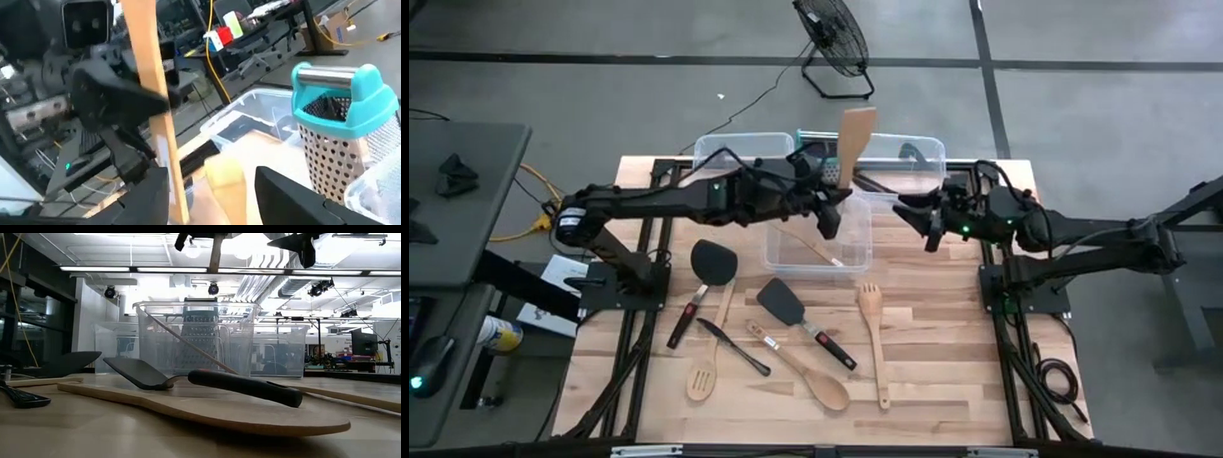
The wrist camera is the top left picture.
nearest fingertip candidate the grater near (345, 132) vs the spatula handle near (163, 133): The spatula handle
